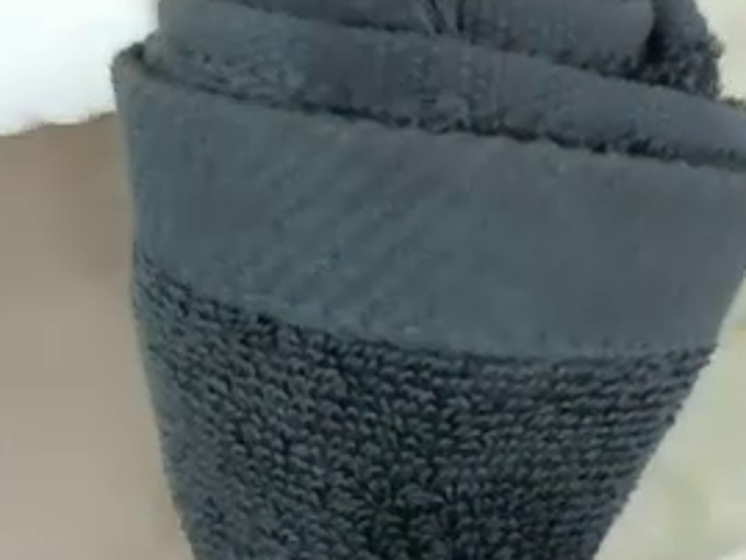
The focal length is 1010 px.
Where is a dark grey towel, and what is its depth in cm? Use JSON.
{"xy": [458, 198], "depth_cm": 9.0}
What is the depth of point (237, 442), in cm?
10.3
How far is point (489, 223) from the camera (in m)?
0.09
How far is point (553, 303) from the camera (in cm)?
9.4
